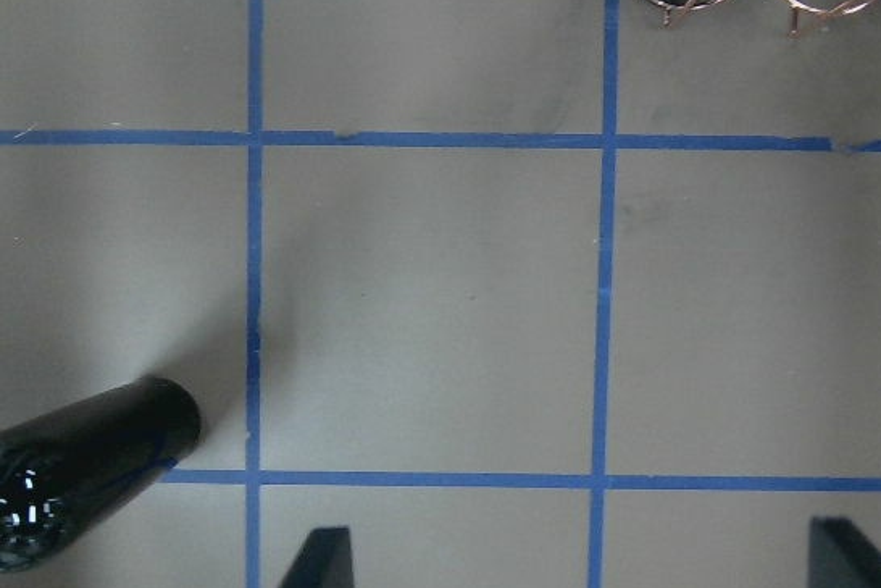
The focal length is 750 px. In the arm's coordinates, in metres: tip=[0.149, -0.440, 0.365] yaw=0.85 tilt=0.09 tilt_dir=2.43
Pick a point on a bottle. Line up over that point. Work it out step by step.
Bottle: pixel (81, 459)
Going straight down, the gripper lands at: (540, 341)
Gap right in the image ≈ -0.259 m
Gap up in the image ≈ -0.049 m
Image right, in the arm's axes = (cos(yaw), sin(yaw)) = (cos(0.85), sin(0.85)) = (0.660, 0.751)
Image up, in the arm's axes = (-sin(yaw), cos(yaw)) = (-0.751, 0.660)
Move = gap right × image right + gap up × image up = -0.259 × (0.660, 0.751) + (-0.049) × (-0.751, 0.660) = (-0.134, -0.227) m
Target = tip + move = (0.149, -0.440) + (-0.134, -0.227) = (0.015, -0.667) m
Length of the move = √((-0.134)² + (-0.227)²) = 0.264 m
Lined up to begin with (within 0.02 m)? 0.264 ≥ 0.02, so no
